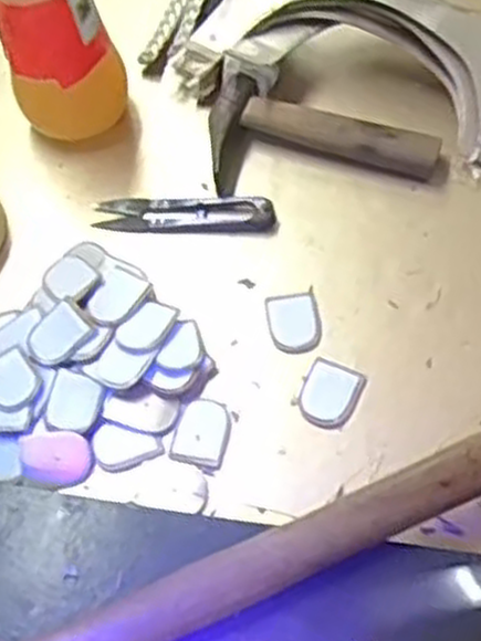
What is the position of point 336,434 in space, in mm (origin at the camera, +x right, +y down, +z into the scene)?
(46, 55, 425)

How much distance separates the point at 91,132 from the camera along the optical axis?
0.524 m

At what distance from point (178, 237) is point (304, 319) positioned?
85mm

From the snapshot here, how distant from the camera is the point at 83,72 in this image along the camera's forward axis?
0.488 meters

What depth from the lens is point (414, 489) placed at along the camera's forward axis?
0.370m

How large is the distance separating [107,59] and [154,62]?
0.039 m

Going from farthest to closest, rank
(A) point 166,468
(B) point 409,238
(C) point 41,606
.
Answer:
(B) point 409,238 → (A) point 166,468 → (C) point 41,606

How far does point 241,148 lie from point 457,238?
0.440ft

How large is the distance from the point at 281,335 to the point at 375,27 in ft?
0.638

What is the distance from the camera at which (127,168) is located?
52.8 centimetres

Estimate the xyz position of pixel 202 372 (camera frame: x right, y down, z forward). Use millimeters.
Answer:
(-19, 26, 441)

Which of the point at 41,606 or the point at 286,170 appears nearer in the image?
the point at 41,606

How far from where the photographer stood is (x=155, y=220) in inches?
19.45

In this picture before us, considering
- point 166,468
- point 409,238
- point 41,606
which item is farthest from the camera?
point 409,238

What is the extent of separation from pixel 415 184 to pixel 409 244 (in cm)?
4.1

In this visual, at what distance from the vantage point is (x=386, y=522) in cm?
36.7

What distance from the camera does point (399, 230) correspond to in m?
0.481

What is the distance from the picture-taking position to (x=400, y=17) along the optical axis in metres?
0.496

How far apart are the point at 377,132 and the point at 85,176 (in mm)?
172

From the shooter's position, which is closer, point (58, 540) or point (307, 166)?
point (58, 540)

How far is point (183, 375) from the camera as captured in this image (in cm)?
43.9

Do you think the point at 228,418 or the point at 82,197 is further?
the point at 82,197

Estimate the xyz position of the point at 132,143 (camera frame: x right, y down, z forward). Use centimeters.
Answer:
(-6.5, -10.7, 53.6)
